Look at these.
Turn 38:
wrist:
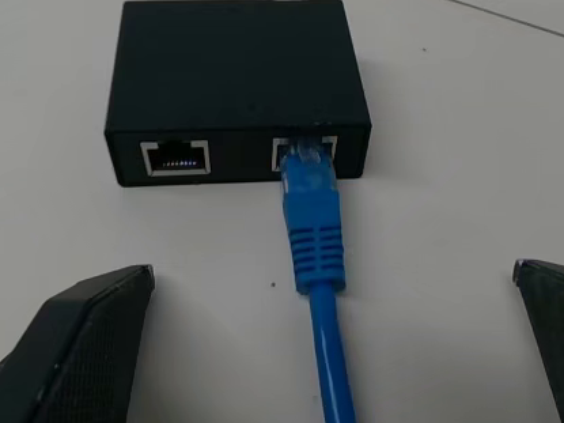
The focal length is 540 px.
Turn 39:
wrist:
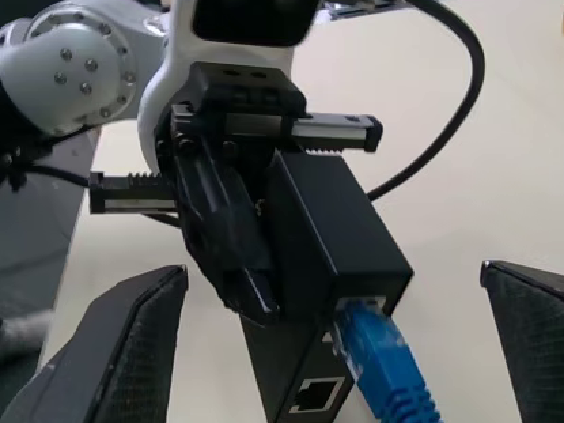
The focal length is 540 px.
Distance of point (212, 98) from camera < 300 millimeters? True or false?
True
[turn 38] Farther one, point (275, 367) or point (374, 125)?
Point (374, 125) is deeper.
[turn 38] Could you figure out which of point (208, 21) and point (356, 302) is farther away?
Point (208, 21) is deeper.
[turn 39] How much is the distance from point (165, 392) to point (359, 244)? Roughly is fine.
52 millimeters or so.
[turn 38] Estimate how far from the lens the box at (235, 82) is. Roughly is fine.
The box at (235, 82) sits about 116 millimeters away.
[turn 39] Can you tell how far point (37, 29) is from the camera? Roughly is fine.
It's about 240 millimeters away.
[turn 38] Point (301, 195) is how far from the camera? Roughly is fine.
Somewhere near 103 millimeters.
